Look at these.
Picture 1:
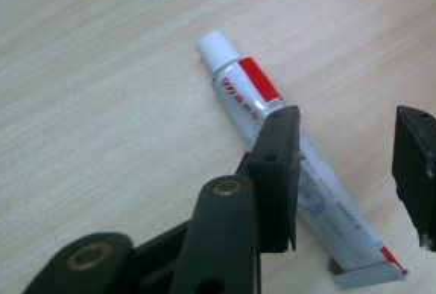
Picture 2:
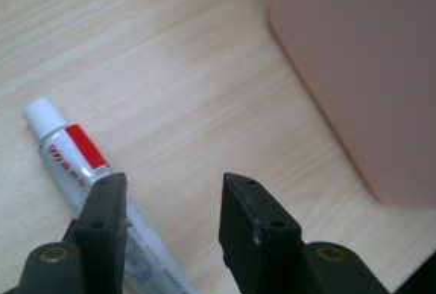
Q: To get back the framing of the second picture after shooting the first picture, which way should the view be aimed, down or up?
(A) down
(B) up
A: (B) up
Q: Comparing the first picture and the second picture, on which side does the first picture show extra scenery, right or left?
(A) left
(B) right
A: (A) left
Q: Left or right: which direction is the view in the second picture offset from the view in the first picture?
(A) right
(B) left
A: (A) right
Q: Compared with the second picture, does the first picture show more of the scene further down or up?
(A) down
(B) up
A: (A) down
